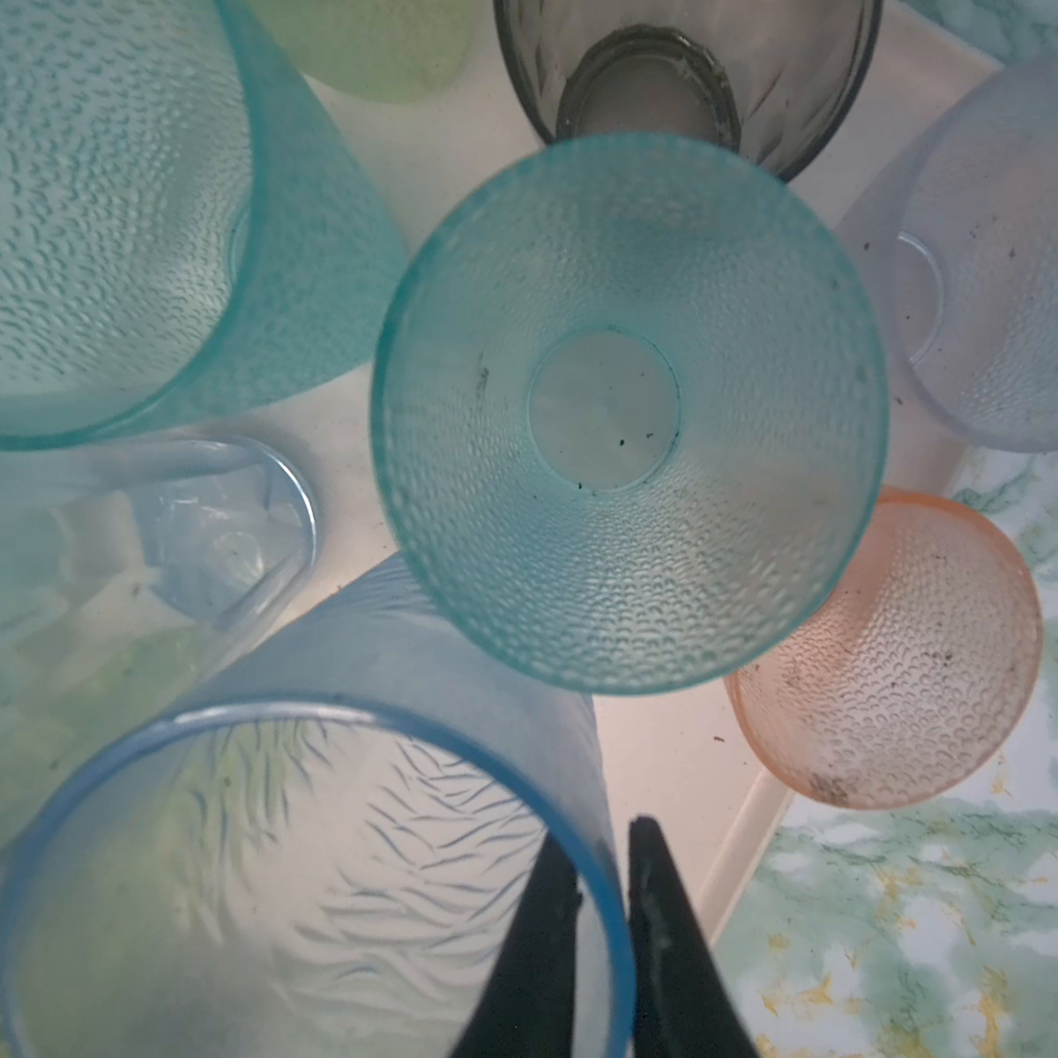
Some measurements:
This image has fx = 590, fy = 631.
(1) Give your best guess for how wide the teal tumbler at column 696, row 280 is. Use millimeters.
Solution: ~77 millimeters
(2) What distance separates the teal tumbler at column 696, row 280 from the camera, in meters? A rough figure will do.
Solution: ~0.09 meters
